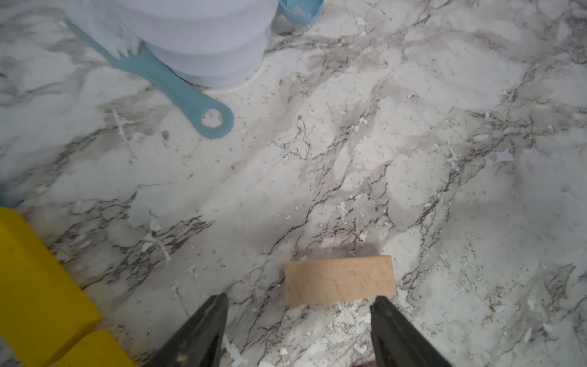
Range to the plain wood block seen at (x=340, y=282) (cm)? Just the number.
13.8
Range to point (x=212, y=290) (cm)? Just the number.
13.9
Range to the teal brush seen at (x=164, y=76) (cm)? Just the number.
16.7
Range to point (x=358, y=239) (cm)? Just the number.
16.1
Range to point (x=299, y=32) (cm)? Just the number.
20.3
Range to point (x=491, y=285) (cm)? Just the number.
16.5
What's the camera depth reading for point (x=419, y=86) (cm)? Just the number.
20.6
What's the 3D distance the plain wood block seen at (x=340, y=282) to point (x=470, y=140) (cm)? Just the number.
18.1
